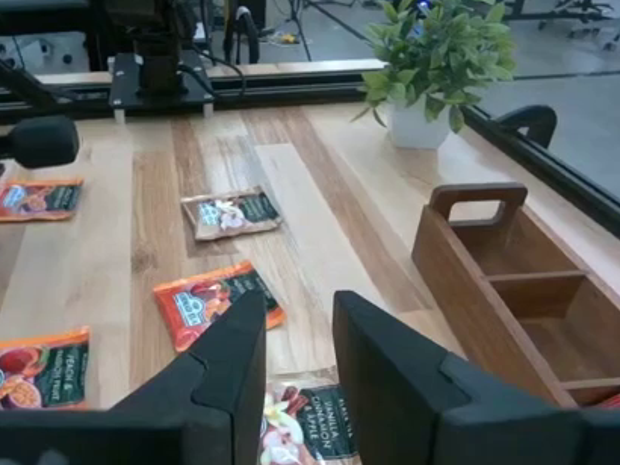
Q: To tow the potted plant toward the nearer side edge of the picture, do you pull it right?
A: Yes
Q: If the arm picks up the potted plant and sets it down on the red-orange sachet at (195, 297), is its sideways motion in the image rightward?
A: No
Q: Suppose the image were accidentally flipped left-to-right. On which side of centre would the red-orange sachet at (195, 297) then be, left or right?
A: Right
